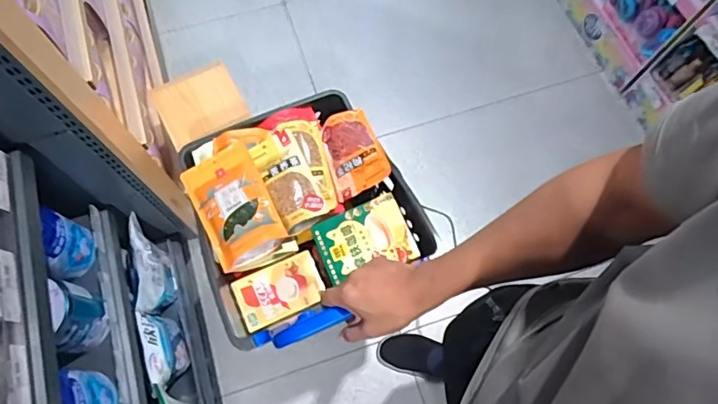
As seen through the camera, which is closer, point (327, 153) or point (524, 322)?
point (524, 322)

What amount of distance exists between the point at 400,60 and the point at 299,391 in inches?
43.74

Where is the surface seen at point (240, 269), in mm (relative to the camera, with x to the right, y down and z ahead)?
(-218, 123, 912)

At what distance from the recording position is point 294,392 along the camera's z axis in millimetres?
1340

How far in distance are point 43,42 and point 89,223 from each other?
0.419 meters

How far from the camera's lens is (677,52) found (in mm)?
1386

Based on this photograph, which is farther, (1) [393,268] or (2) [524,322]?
(1) [393,268]

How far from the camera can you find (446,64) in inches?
66.91

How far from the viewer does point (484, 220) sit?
5.136ft

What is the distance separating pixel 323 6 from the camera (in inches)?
65.63

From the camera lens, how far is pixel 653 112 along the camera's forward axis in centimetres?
152.4

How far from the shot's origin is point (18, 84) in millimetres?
677

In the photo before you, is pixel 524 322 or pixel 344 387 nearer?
pixel 524 322

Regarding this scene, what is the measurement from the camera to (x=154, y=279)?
113.5 cm

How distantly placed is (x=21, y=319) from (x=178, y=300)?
0.588 m

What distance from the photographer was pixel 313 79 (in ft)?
5.475

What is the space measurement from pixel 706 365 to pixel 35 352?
29.46 inches

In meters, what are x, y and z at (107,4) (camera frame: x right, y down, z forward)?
(-0.560, -0.439, 1.111)

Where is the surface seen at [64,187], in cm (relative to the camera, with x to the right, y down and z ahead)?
(-55.5, -2.7, 94.2)

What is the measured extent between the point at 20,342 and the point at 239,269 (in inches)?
13.59

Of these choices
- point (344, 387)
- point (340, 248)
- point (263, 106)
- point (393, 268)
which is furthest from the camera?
point (263, 106)

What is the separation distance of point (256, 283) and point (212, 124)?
1.524ft

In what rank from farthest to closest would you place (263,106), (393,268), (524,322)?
(263,106) → (393,268) → (524,322)
